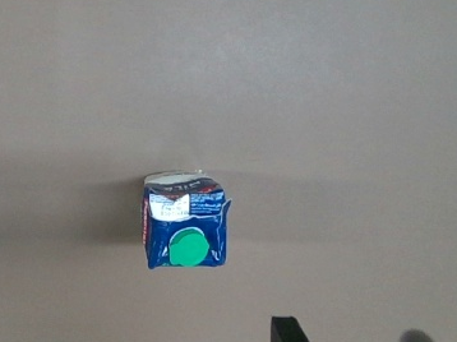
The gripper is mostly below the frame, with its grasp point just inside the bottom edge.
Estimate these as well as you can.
The carton at x=187, y=222 lies ahead of the gripper tips, along the gripper axis, by 9.7 inches.
The horizontal offset in the image from the tool tip to the carton at x=187, y=222 is 1.5 inches to the right.
